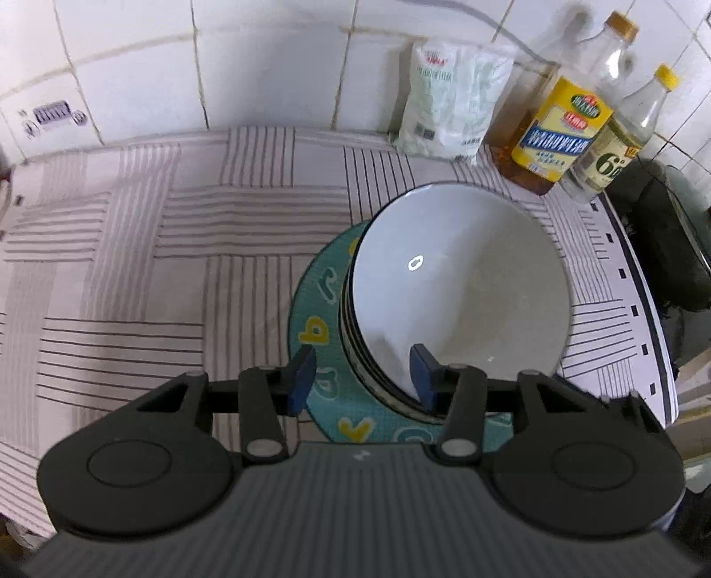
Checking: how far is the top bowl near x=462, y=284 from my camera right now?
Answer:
about 18.3cm
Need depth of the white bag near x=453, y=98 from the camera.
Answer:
about 28.6cm
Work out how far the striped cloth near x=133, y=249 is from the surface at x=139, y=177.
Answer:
about 8.6cm
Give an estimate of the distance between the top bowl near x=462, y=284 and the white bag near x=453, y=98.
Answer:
about 20.8cm
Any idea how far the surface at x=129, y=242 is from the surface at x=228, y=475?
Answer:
about 28.8cm
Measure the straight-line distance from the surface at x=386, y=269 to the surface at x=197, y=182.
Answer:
about 23.3cm
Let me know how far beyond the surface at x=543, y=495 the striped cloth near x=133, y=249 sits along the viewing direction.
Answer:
about 21.3cm
